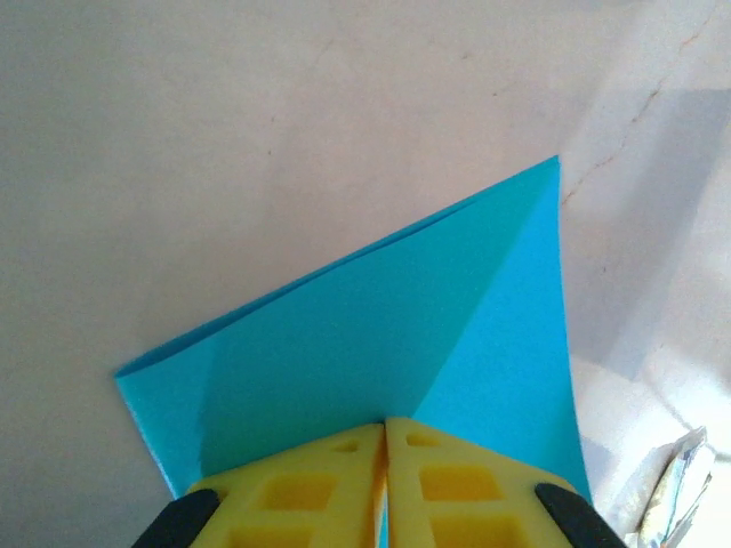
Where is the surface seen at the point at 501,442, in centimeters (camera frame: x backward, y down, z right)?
(-12.4, 4.7, 3.8)

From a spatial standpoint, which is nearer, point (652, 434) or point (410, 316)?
point (410, 316)

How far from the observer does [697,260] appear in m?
0.203

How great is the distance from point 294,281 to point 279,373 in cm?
1.6

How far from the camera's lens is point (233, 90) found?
52mm

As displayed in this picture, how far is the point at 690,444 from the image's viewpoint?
36.3cm

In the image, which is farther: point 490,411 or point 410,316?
point 490,411

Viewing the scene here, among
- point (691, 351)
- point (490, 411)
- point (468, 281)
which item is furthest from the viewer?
point (691, 351)

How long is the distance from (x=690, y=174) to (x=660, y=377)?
0.121 meters

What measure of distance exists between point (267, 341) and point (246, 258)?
1.5cm

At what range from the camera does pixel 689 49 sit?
126 mm

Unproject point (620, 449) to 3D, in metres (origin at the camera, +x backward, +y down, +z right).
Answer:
(-0.226, 0.090, 0.130)

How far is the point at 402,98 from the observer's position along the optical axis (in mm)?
68

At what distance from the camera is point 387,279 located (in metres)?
0.079

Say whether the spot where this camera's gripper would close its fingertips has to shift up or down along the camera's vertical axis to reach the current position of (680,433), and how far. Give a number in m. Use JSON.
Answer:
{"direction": "down", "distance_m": 0.083}

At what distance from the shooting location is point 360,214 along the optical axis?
0.229 ft

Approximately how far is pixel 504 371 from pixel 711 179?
0.449 feet

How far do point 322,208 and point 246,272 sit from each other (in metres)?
0.014

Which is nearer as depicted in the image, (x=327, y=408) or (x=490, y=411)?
(x=327, y=408)

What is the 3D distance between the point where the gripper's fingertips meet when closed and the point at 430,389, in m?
0.016

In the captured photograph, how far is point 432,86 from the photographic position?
7.1 cm

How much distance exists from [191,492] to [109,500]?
0.40 inches

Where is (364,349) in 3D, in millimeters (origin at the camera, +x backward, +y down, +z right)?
(-81, 14, 0)

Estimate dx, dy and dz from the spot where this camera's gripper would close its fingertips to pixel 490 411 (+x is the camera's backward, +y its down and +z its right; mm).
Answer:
(-22, 1, 31)

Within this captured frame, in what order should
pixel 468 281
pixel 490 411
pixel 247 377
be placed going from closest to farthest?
pixel 247 377
pixel 468 281
pixel 490 411

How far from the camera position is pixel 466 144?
8.0 centimetres

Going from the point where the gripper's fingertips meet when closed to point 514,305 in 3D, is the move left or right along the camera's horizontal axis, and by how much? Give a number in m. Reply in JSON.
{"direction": "right", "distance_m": 0.034}
